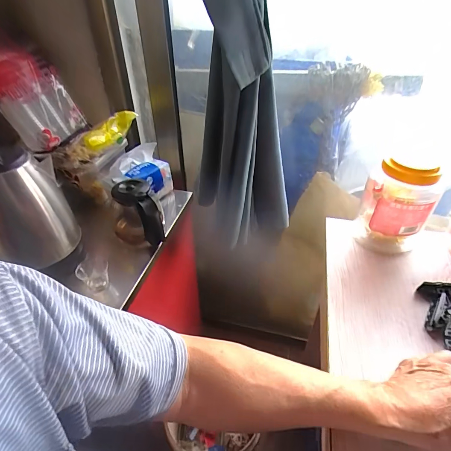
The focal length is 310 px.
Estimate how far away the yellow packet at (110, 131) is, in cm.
71.5
